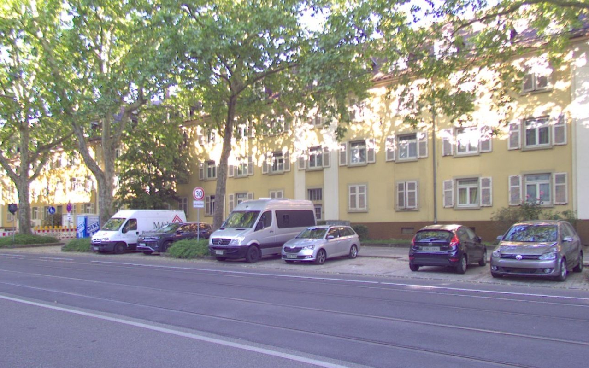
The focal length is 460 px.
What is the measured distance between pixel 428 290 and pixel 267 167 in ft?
84.7

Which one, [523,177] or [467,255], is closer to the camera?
[467,255]

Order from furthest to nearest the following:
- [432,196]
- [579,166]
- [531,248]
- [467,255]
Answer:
[432,196] → [579,166] → [467,255] → [531,248]

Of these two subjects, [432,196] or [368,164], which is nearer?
[432,196]

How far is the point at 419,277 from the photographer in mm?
13807

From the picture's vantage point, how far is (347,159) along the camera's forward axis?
31.1 metres

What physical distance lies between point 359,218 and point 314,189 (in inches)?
158

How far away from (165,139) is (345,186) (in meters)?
14.9

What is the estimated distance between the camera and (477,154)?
26497mm

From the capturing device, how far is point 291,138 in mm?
33965

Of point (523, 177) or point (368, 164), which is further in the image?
point (368, 164)

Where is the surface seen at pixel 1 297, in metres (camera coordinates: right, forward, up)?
(-6.04, 8.97, -2.27)

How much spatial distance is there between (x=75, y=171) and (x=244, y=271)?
42.2 m

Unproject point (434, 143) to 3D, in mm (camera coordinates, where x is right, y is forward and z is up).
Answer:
(8209, 27908, 2303)

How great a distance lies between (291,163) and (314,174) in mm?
2160

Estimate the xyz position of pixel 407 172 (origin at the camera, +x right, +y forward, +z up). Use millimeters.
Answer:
(6861, 28775, 697)

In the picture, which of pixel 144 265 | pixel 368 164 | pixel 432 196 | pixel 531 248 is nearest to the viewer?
pixel 531 248

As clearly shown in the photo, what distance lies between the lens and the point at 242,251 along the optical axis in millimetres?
17747

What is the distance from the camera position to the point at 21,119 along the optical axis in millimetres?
28880

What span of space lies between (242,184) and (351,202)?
32.1ft

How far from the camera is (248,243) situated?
58.8 feet

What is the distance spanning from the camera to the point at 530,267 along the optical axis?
12127mm

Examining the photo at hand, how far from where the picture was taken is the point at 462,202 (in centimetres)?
2728
